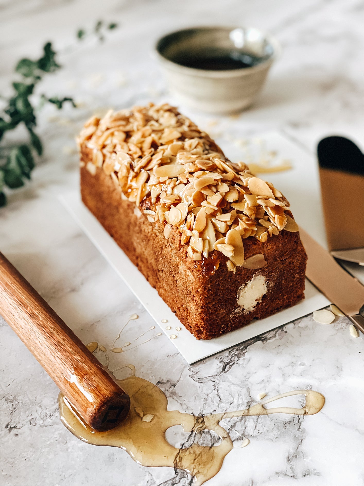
**camera to the scattered almond slice at 236,246 distance pls
Measure in centimeters. Return JSON.**
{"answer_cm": 42.3}

**please estimate depth for the loaf cake
Measure in centimeters. Return JSON.**
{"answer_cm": 42.9}

**Tell me the distance from the camera to the ceramic bowl. Measure in centimeters. Return JSON.**
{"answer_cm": 61.6}

